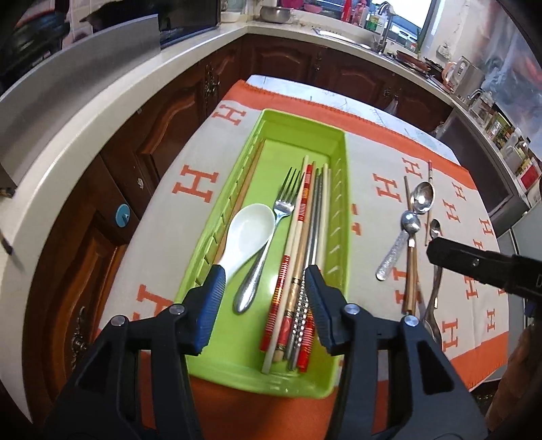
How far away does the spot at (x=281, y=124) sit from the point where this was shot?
Around 27.2 centimeters

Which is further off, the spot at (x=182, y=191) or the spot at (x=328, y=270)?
The spot at (x=182, y=191)

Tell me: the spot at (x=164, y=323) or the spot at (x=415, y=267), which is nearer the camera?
The spot at (x=164, y=323)

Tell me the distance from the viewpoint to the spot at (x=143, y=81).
Around 20.4 centimeters

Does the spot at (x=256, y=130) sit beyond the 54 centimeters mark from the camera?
No

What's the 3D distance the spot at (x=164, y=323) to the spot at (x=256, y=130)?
Around 22.1 centimeters

